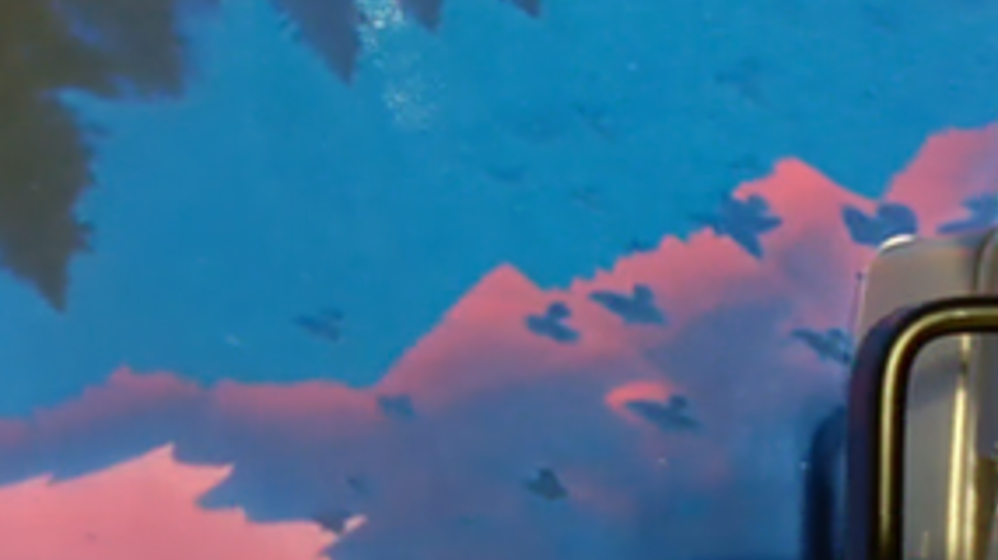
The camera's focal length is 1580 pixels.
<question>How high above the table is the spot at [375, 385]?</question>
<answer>Its height is 0.0 centimetres.</answer>
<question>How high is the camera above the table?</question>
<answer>The camera is at 38.8 centimetres.</answer>
